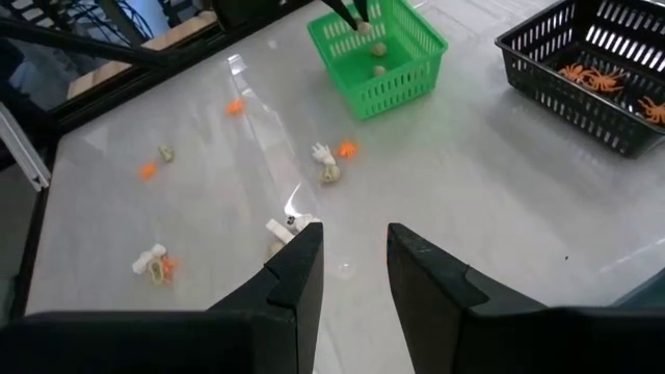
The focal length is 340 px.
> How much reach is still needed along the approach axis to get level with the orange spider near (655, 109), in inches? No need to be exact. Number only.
7
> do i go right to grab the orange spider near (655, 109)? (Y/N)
Y
